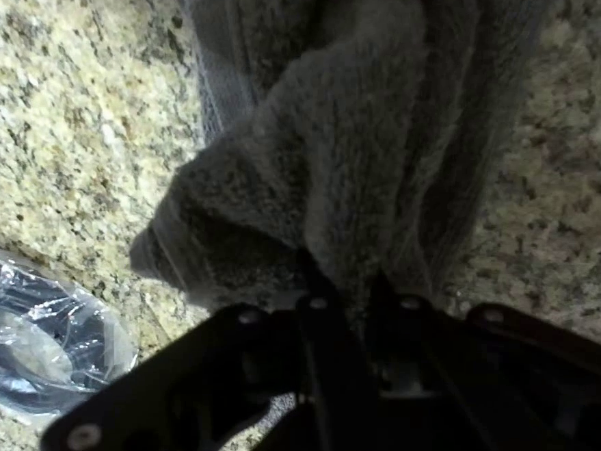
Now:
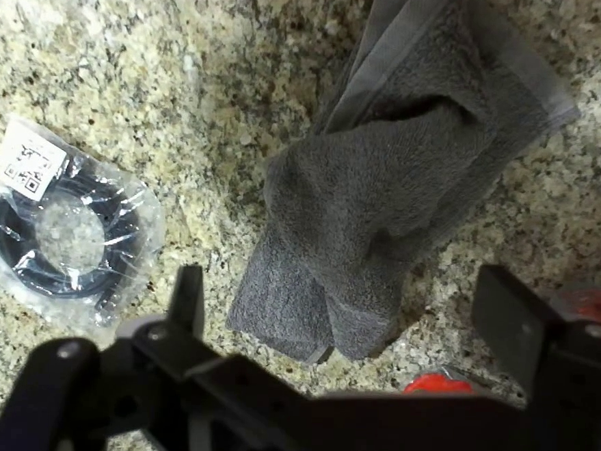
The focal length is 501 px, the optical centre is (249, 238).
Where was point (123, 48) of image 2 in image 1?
[27, 126]
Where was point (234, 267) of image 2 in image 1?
hidden
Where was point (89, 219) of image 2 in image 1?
[42, 334]
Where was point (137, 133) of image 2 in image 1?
[74, 225]
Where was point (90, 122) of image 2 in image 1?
[19, 217]
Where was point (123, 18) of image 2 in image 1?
[15, 89]
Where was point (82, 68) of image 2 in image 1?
out of view
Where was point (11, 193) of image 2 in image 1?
out of view
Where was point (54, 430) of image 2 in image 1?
on the gripper
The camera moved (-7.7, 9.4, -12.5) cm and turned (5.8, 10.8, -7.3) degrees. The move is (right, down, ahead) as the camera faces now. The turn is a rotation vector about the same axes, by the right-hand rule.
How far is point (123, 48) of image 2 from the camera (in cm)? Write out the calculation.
Same point in image 1: (27, 126)
Lens distortion: small
Corrected for the turn = (27, 126) rotated by (-5.8, -10.8, 7.3) degrees = (-76, 133)
Disparity in x = -76 - 123 = -199 px
Pixels from centre = -76 - 249 = -325 px
Depth = (focal length * move right - pixels from centre * move ahead) / disparity = (501 * (-7.7) - (-325) * (-12.5)) / (-199) = (-3857.7 - 4062.5) / (-199) = -7920.2 / (-199) = 39.8 cm
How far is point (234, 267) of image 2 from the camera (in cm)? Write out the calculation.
Same point in image 1: hidden, so can't triangulate
Depth by eye ≈ 45.6 cm
